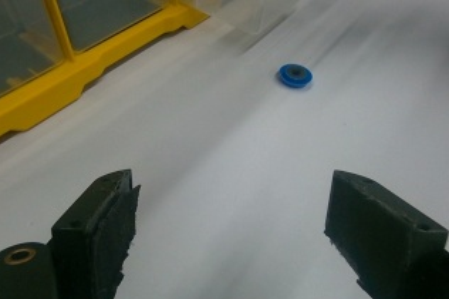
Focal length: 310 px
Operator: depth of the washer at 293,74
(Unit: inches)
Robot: Around 10.9 in.
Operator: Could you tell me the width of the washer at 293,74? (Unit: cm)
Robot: About 3.1 cm across.
